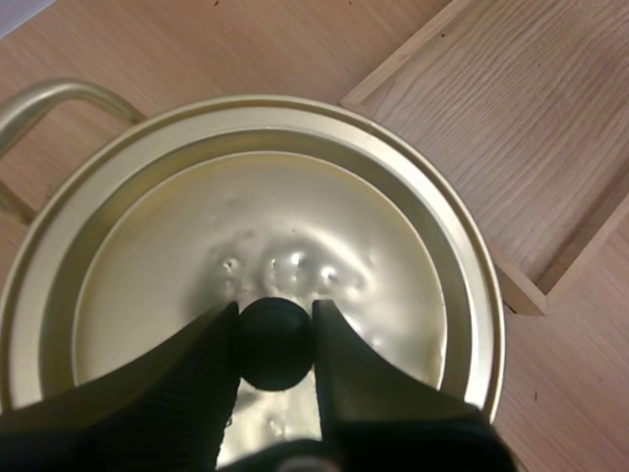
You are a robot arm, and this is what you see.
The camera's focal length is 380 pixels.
Along the optical axis, what's the offset from the spot at (470, 351) to the spot at (229, 82)? A rough figure will do. The spot at (229, 82) is 69mm farther back.
closest to cam between the spot at (380, 32) and the spot at (301, 355)? That would be the spot at (301, 355).
Less than 86mm from the camera: is that where the spot at (24, 365) is? (Y/N) N
